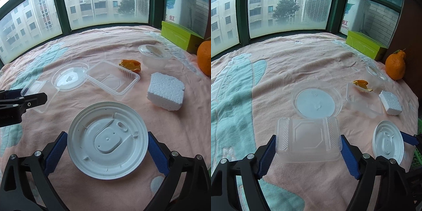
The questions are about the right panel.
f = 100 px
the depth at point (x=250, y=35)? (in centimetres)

Its depth is about 34.3 centimetres.

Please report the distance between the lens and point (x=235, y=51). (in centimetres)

29.3 centimetres from the camera.

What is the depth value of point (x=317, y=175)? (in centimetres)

About 11.6 centimetres.

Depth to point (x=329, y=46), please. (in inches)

It's 15.7 inches away.

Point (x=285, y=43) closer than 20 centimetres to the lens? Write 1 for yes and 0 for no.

0

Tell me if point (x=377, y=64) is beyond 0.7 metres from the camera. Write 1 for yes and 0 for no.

0

